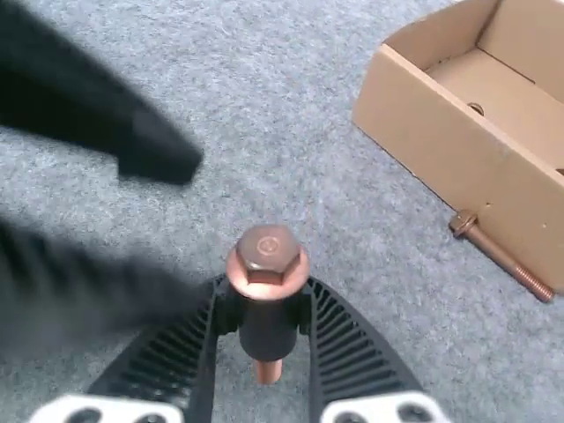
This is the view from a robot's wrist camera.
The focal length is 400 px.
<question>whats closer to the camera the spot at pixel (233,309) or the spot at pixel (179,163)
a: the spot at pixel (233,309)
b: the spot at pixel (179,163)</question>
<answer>b</answer>
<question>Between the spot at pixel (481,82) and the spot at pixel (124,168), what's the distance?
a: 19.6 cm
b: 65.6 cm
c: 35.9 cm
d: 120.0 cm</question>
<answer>c</answer>
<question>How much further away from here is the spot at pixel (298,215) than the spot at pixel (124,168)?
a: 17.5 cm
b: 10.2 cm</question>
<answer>a</answer>
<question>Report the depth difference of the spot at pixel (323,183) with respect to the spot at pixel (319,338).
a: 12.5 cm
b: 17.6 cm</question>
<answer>b</answer>
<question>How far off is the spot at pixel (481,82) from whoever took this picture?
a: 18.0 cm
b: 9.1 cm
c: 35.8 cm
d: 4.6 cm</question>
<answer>c</answer>
